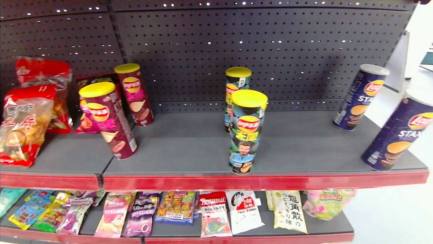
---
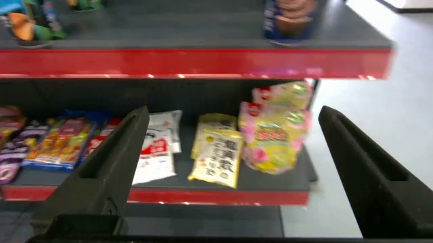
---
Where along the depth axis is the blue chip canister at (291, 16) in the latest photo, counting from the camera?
10.9 inches
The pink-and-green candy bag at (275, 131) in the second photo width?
6.0 inches
